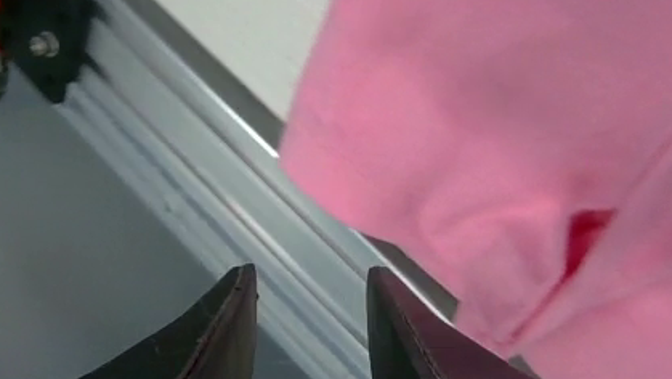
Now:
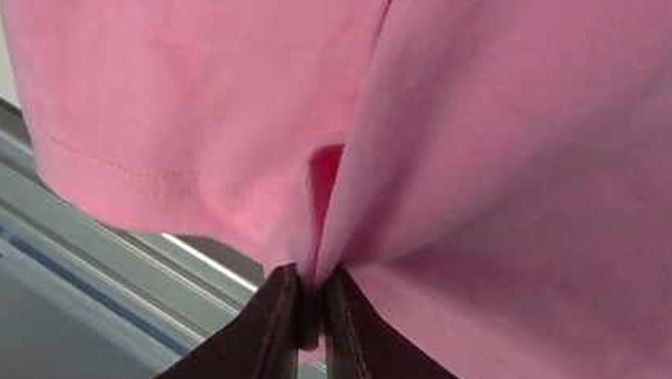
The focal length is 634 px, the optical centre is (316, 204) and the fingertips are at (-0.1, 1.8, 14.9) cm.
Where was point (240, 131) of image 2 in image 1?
[481, 180]
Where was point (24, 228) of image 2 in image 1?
[203, 193]
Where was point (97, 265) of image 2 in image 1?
[258, 238]
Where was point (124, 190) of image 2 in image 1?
[365, 199]
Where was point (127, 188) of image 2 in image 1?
[368, 199]
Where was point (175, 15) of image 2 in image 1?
[469, 90]
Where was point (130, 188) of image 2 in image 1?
[371, 199]
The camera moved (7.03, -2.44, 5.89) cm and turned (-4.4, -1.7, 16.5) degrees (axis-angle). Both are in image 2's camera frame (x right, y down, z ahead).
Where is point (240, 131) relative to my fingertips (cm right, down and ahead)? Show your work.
Match in image 1: (481, 180)
Lens distortion: small
Without the rotation = (481, 180) rotated by (4.4, 1.7, -16.5) degrees = (482, 82)
Shift in x = 482 − 240 = 242 px
Pixels from centre = 482 − 316 = 166 px
Depth = (focal length × move right − pixels from centre × move ahead) / shift = (634 × 7.03 − 166 × 5.89) / 242 = (4457.02 − 977.74) / 242 = 3479.28 / 242 = 14.4 cm
Right of the camera = (x − centre x) × depth / focal length = (240 − 316) × 14.4 / 634 = -1.7 cm
Down from the camera = (y − centre y) × depth / focal length = (131 − 204) × 14.4 / 634 = -1.7 cm
From the fingertips = (right, down, depth) − fingertips = (-1.7, -1.7, 14.4) − (-0.1, 1.8, 14.9) = (-1.6, -3.5, -0.5) cm
Between the fingers? no
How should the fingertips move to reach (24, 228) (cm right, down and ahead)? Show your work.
Match in image 1: (203, 193)
Lens distortion: small
Without the rotation = (203, 193) rotated by (4.4, 1.7, -16.5) degrees = (216, 175)
Shift in x = 216 − 24 = 192 px
Pixels from centre = 216 − 316 = -100 px
Depth = (focal length × move right − pixels from centre × move ahead) / shift = (634 × 7.03 − (-100) × 5.89) / 192 = (4457.02 − (-589)) / 192 = 5046.02 / 192 = 26.3 cm
Right of the camera = (x − centre x) × depth / focal length = (24 − 316) × 26.3 / 634 = -12.1 cm
Down from the camera = (y − centre y) × depth / focal length = (228 − 204) × 26.3 / 634 = 1.0 cm
From the fingertips = (right, down, depth) − fingertips = (-12.1, 1.0, 26.3) − (-0.1, 1.8, 14.9) = (-12.0, -0.8, 11.4) cm
Between the fingers? no
